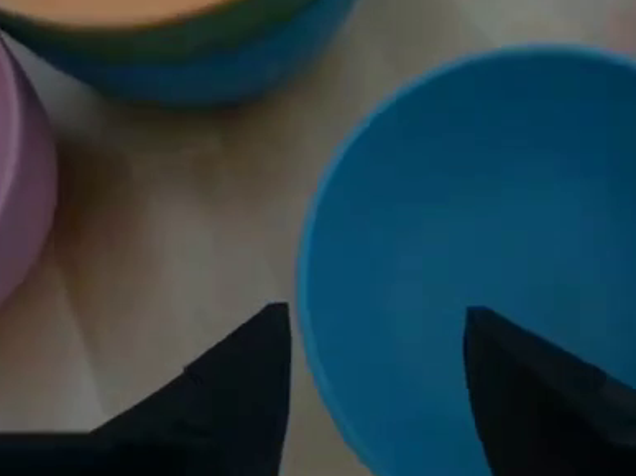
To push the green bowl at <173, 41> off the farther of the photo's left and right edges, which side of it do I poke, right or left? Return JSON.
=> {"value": "left"}
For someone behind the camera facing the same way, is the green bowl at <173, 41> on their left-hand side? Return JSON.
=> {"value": "yes"}
